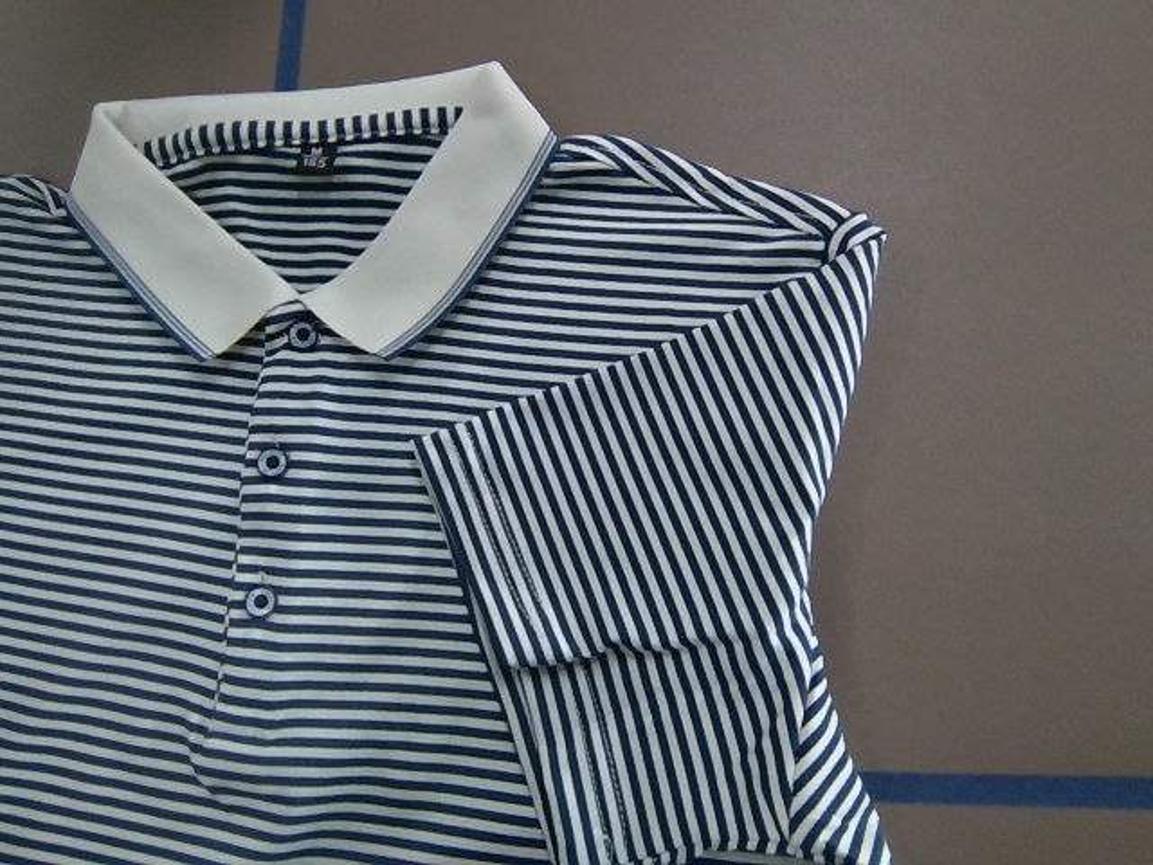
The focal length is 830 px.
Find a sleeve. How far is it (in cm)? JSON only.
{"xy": [626, 509], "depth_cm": 29.3}
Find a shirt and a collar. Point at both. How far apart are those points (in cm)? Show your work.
Shirt: at (422, 422), depth ≈ 30.7 cm
Collar: at (190, 271), depth ≈ 31.9 cm
Offset across the image ≈ 10.8 cm
Depth offset = 31.9 − 30.7 = 1.2 cm
Total distance = √(offset across the image² + depth offset²) = √(10.8² + 1.2²) = 10.9 cm
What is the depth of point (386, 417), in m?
0.308
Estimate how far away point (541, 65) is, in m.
0.336
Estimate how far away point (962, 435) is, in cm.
29.3
